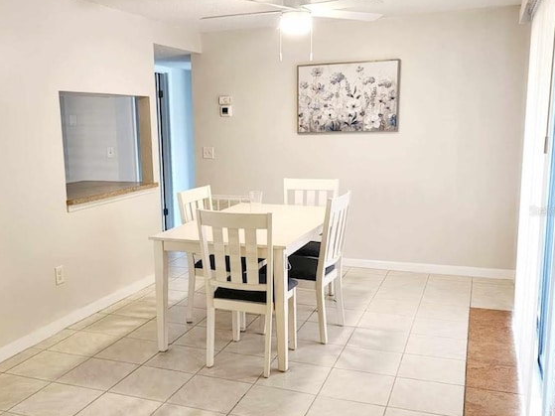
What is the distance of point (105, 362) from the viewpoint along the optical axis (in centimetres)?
311

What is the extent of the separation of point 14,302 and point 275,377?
5.44 feet

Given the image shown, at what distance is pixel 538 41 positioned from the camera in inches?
114

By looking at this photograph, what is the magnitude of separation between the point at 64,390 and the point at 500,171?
3644mm

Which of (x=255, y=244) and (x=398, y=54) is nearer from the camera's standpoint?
(x=255, y=244)

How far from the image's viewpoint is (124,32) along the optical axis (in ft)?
13.8

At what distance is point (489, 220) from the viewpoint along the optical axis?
4.59 metres

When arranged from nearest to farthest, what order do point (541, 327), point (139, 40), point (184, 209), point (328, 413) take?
point (328, 413)
point (541, 327)
point (184, 209)
point (139, 40)

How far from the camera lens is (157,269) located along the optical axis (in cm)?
320

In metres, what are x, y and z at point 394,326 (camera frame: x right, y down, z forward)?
(0.78, 0.79, 3.62)

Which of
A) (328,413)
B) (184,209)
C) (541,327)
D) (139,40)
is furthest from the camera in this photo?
(139,40)

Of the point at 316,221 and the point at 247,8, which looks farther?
the point at 247,8

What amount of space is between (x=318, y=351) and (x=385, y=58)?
269cm

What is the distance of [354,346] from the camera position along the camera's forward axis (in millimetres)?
3293

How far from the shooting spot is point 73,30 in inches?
145

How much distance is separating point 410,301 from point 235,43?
9.45 feet

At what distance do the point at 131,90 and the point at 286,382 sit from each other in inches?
105

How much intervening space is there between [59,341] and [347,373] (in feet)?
6.09

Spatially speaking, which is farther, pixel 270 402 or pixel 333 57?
pixel 333 57

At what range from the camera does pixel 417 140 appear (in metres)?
4.69

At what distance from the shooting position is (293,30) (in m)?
3.34

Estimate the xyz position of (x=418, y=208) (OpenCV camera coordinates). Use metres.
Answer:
(1.25, 0.00, 4.79)

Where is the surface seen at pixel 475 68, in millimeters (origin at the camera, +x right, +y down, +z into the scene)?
(1616, -1145, 4452)
